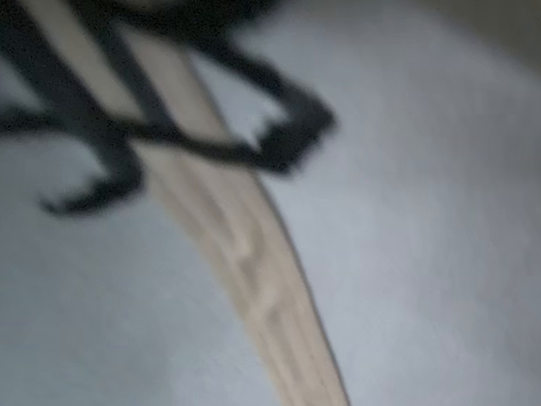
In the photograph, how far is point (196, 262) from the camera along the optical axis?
0.09 m

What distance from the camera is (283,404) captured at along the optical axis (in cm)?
9.9

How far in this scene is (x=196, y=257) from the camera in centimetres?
9.1

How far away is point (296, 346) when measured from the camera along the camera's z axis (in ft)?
0.31

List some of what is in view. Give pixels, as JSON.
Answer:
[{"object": "black embroidery", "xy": [52, 72]}]

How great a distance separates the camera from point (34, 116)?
0.275ft

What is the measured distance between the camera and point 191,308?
0.10m
